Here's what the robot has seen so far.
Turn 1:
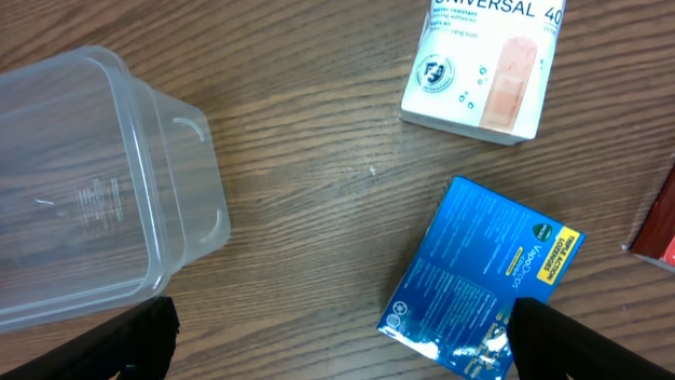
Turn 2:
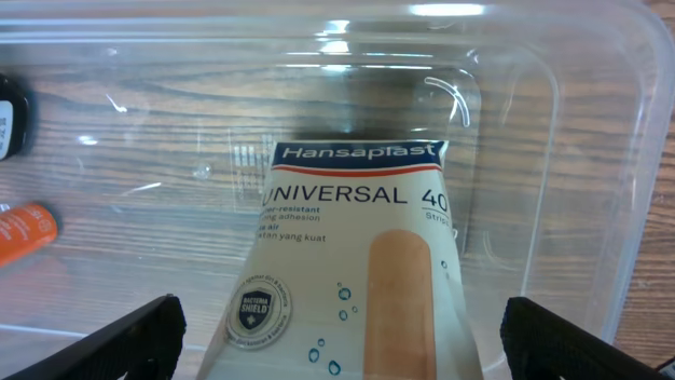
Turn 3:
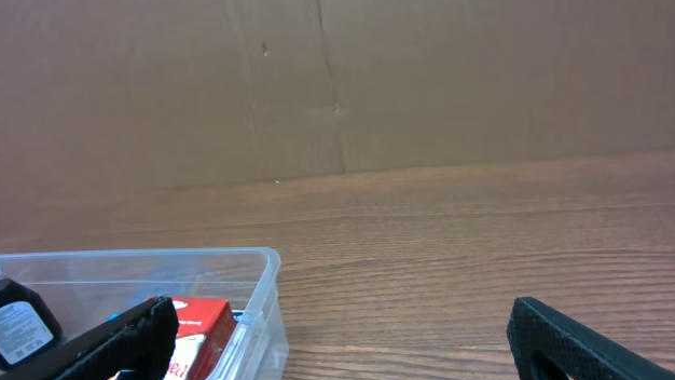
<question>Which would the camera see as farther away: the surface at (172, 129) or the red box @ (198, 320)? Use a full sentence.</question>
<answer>Comparing the red box @ (198, 320) and the surface at (172, 129), the more distant object is the surface at (172, 129).</answer>
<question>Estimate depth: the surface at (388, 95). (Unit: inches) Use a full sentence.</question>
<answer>The distance between the lens and the surface at (388, 95) is 22.4 inches.</answer>
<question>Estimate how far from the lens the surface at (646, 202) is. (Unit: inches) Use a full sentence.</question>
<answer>The image puts the surface at (646, 202) at a depth of 16.7 inches.</answer>
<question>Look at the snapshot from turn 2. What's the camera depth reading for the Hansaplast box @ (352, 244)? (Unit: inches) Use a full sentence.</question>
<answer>The distance from the camera to the Hansaplast box @ (352, 244) is 4.5 inches.</answer>
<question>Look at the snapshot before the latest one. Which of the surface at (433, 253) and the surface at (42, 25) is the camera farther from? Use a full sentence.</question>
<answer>Between the surface at (433, 253) and the surface at (42, 25), the greater distance from the camera belongs to the surface at (42, 25).</answer>
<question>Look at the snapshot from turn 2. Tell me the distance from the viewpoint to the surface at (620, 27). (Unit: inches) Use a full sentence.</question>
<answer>The surface at (620, 27) has a depth from the camera of 6.0 inches.</answer>
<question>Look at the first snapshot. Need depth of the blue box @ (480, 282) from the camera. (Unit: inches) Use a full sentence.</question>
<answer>In camera coordinates, the blue box @ (480, 282) has a depth of 8.3 inches.</answer>
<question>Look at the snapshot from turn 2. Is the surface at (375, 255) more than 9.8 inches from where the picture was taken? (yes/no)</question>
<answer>no</answer>
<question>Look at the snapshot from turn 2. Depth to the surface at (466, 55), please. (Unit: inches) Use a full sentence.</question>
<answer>The surface at (466, 55) appears at a camera distance of 6.5 inches.</answer>
